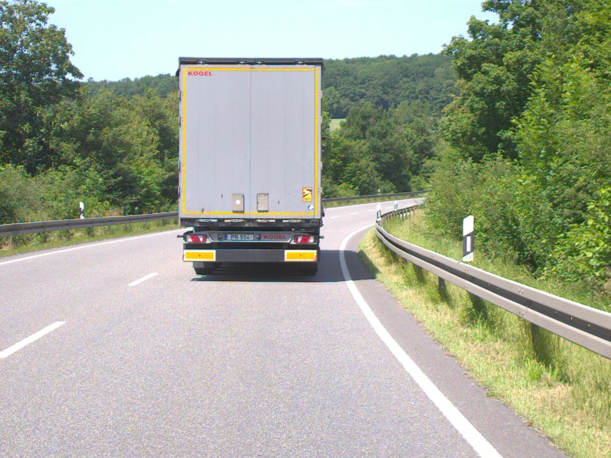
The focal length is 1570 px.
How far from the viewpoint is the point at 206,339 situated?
16968 millimetres

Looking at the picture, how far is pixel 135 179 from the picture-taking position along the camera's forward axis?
75.9 meters

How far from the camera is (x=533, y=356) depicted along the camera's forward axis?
46.2 ft

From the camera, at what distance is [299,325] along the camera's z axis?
1896 cm

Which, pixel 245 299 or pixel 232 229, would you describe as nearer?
pixel 245 299

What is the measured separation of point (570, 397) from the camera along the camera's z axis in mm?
11391

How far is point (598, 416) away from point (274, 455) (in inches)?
98.1

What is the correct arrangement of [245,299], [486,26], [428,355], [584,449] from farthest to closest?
[486,26], [245,299], [428,355], [584,449]

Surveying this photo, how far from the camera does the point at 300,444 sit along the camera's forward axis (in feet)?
32.1

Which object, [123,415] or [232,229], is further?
[232,229]

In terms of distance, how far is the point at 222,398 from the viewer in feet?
39.5

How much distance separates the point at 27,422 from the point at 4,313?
9980 mm

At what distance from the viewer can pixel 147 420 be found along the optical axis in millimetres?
10664

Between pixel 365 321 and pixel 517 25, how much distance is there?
40.9 m

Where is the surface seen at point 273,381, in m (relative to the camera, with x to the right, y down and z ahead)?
(-0.27, 1.27, 13.19)

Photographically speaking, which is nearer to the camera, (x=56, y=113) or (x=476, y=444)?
(x=476, y=444)

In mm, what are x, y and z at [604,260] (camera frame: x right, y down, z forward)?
(4459, 474, 23473)

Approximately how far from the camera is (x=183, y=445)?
31.5 feet

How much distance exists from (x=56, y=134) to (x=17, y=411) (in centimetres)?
6396

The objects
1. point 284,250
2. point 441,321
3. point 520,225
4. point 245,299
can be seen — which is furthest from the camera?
point 520,225

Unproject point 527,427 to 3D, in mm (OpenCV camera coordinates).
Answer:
(1500, 1337, 10654)

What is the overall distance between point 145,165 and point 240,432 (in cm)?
6865

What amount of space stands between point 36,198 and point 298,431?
157 ft
